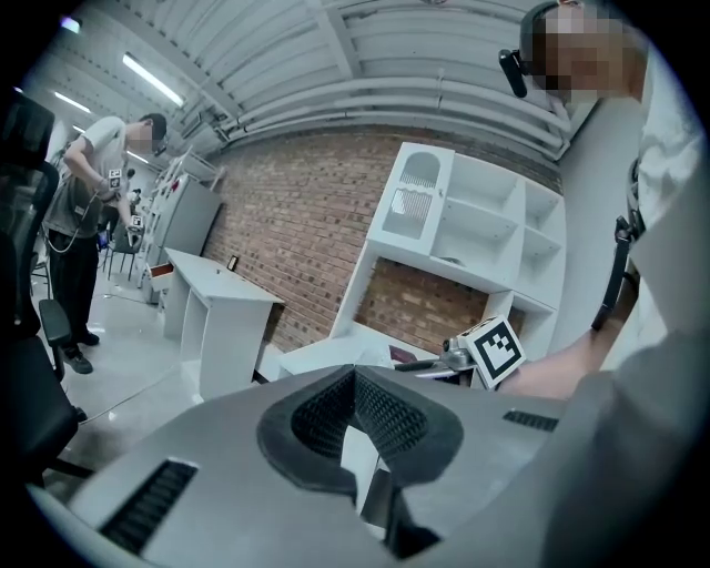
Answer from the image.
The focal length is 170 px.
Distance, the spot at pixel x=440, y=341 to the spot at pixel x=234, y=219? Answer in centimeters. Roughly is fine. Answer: 230 centimeters
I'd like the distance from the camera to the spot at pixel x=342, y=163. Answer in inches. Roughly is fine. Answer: 50 inches
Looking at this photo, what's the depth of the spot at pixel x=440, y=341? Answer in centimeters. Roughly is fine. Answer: 90 centimeters
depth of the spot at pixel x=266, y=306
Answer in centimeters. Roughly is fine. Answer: 109 centimeters
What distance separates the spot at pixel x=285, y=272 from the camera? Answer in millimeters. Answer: 1287 millimeters
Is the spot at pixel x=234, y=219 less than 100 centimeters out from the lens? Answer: no
